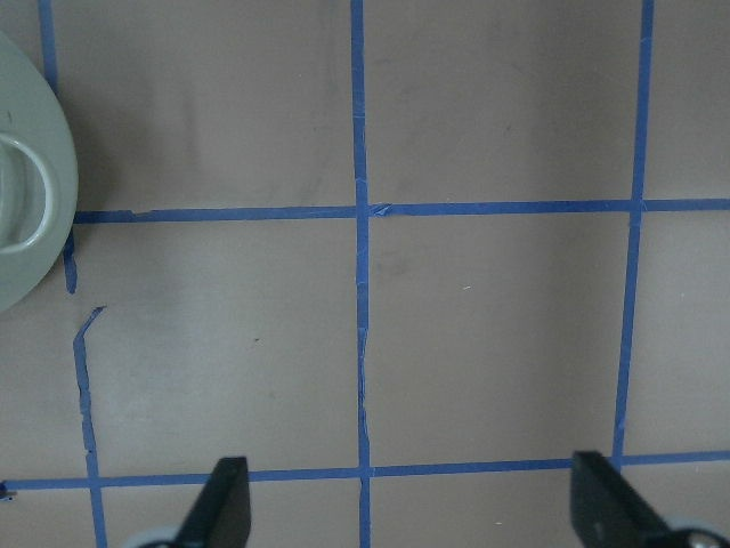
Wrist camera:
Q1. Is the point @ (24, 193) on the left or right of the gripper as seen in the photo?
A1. left

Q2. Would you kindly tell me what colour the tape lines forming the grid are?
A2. The tape lines are blue.

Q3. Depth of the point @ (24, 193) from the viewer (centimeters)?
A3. 33.2

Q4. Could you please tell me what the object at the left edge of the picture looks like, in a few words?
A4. A round, smooth item with a raised ring

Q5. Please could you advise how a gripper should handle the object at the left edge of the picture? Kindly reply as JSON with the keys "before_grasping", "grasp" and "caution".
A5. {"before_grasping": "Move the camera left to see the whole object", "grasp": "Close gently on the raised ring in the middle, or on the rim if the ring is hard to grip", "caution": "Lift slowly and keep it level, as the smooth surface may slip"}

